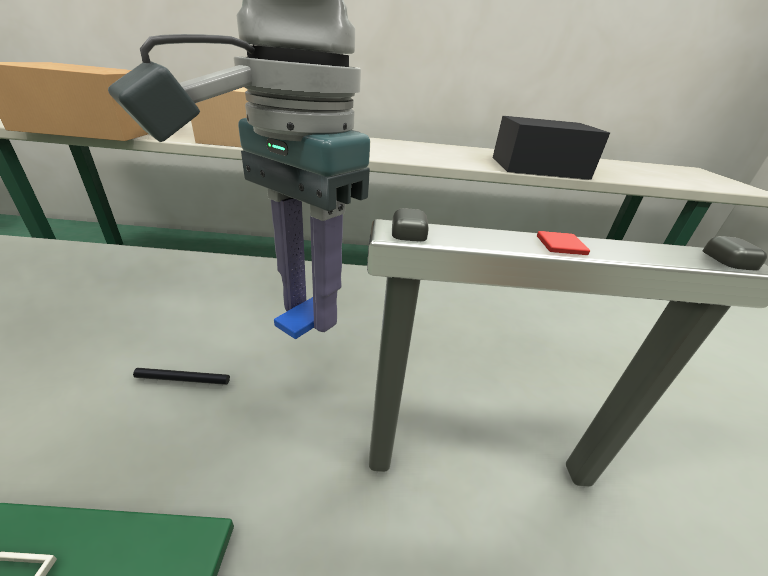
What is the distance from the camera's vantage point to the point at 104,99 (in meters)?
1.257

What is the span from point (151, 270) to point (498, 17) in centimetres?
202.5

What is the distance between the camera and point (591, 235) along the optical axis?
2352 mm

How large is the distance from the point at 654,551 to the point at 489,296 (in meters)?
0.327

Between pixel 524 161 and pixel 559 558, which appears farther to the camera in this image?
pixel 524 161

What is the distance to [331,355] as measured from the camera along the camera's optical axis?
0.394 metres

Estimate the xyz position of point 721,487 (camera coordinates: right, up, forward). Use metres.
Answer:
(0.290, -0.172, 0.299)

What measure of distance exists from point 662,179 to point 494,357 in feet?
5.483

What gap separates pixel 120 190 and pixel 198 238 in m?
0.576

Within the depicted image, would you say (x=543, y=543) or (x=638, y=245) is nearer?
(x=638, y=245)

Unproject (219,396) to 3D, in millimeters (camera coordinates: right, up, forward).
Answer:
(-159, -105, 335)

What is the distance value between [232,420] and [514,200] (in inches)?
89.04

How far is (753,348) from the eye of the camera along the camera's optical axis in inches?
18.45

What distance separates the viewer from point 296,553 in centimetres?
23.5

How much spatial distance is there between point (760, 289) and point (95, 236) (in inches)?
114.82

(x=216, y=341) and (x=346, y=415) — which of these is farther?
(x=216, y=341)

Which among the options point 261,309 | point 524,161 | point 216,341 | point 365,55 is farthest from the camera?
point 365,55

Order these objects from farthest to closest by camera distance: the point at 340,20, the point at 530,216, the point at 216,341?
the point at 530,216 → the point at 216,341 → the point at 340,20

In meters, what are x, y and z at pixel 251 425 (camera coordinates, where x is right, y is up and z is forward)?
(-0.119, -0.124, 0.312)

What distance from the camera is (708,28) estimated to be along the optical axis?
1.737 meters

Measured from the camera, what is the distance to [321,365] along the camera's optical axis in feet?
1.245

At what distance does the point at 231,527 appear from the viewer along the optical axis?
23.8 cm

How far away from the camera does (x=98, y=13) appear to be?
69.78 inches
